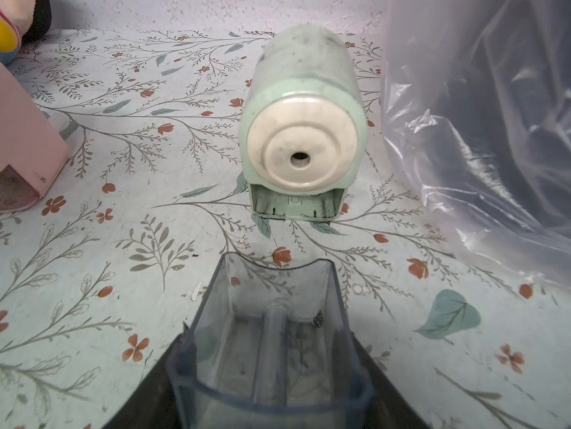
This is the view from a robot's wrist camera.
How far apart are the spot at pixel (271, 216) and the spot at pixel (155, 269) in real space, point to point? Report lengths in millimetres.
~79 mm
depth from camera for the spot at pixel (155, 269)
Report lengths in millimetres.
~143 mm
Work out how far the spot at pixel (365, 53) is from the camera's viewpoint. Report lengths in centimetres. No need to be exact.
~31 cm
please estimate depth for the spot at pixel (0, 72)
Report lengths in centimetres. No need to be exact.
~14 cm
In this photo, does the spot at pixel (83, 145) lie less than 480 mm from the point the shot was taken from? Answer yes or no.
Yes
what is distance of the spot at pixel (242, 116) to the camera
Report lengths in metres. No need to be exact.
~0.10 m
